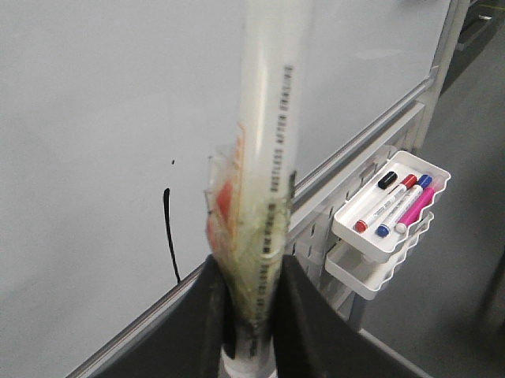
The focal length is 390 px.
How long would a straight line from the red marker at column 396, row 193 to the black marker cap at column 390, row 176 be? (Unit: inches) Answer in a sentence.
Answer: It comes to 1.4 inches.
